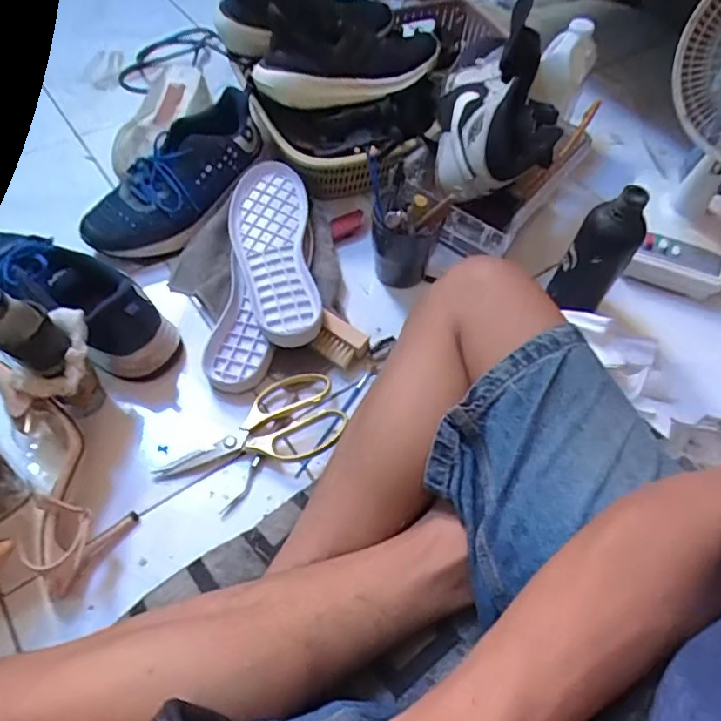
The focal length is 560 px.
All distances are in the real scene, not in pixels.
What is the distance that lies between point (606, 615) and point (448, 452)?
20.4 centimetres

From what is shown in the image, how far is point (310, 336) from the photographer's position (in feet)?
2.076

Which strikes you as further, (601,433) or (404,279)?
(404,279)

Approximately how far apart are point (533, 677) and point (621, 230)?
1.622 ft

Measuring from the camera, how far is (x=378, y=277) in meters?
0.735

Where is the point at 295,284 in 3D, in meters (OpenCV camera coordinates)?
(-0.077, -0.091, 0.668)

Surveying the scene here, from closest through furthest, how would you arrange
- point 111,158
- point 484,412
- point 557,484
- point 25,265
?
point 557,484
point 484,412
point 25,265
point 111,158

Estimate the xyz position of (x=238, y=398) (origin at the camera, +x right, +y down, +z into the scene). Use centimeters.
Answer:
(-14.1, 4.4, 64.8)

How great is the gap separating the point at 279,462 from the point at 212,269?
0.274m

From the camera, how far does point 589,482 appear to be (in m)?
0.431

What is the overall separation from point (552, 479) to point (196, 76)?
79.1cm

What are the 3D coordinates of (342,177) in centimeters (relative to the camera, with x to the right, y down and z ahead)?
(-2.4, -24.9, 76.3)

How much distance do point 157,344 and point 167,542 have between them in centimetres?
21.4

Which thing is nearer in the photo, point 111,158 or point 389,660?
point 389,660

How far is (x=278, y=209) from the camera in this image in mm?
726

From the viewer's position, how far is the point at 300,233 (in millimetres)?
705

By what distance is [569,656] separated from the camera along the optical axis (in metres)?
0.267

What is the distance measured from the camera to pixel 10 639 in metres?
0.497

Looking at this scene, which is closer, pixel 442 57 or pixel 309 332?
pixel 309 332

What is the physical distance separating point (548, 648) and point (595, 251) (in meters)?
0.477

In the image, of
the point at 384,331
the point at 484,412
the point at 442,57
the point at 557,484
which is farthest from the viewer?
the point at 442,57

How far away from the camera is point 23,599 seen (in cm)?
51.6

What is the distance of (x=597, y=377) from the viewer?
47.9 cm
